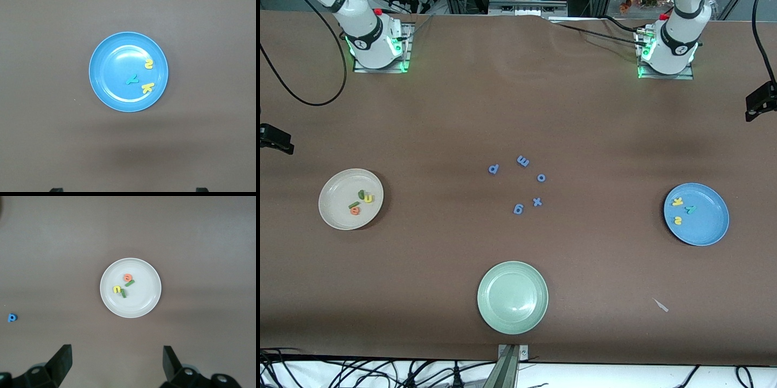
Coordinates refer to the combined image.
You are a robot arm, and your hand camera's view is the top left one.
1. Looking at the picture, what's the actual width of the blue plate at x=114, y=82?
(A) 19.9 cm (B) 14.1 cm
A
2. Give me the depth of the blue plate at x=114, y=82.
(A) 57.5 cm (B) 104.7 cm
A
